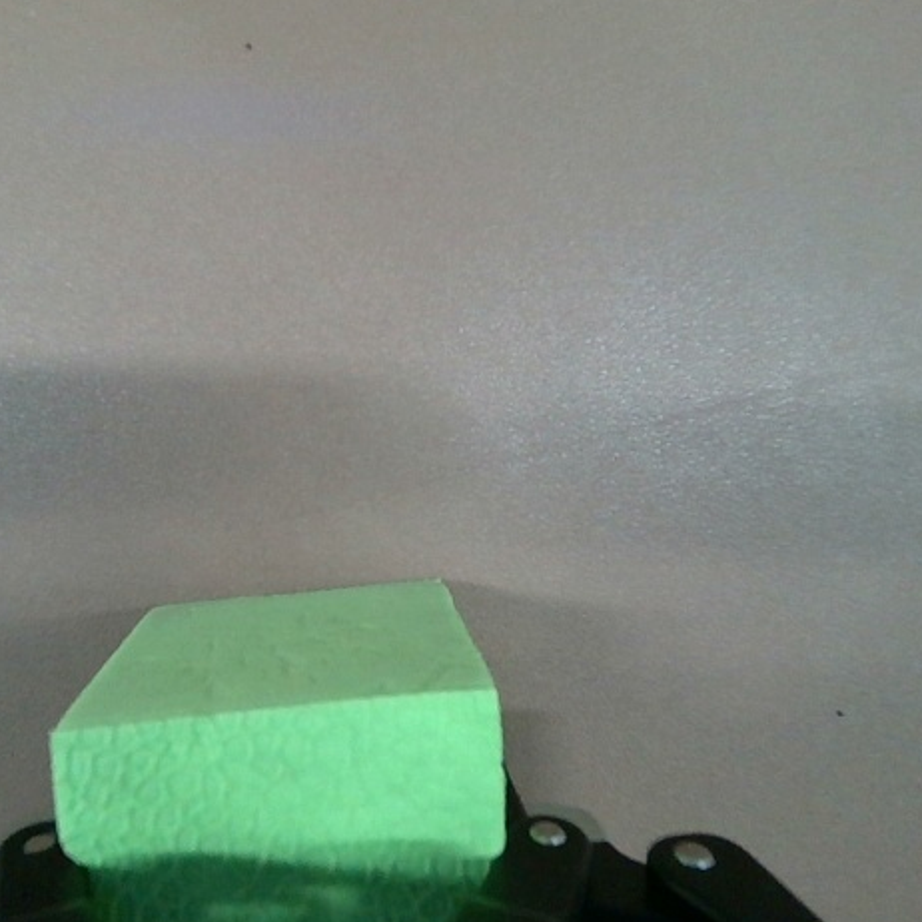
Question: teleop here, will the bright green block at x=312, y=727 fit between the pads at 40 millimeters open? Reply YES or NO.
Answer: NO

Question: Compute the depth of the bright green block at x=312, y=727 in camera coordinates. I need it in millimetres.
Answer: From the lens, the bright green block at x=312, y=727 is about 105 millimeters away.

